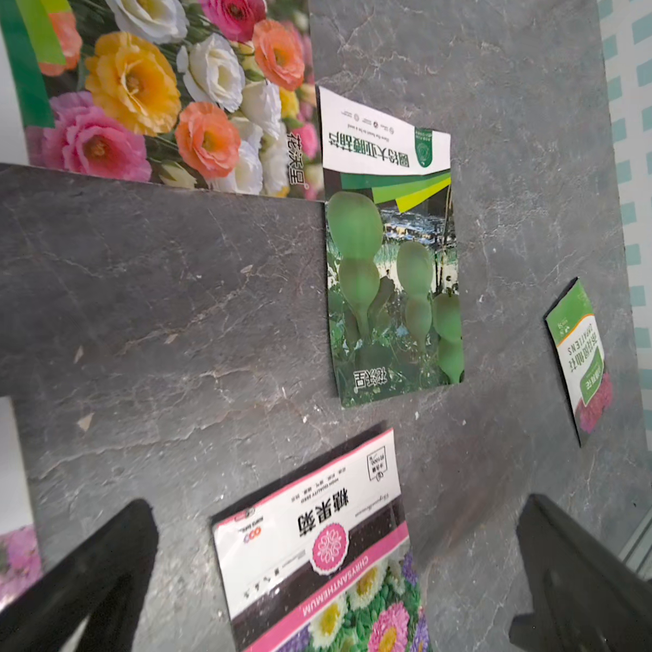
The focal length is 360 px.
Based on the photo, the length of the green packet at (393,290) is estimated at eighteen centimetres.
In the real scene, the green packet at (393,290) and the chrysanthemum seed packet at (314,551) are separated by fifteen centimetres, point to point.
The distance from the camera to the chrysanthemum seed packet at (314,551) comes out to nineteen centimetres.
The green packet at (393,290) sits twenty-four centimetres from the camera.
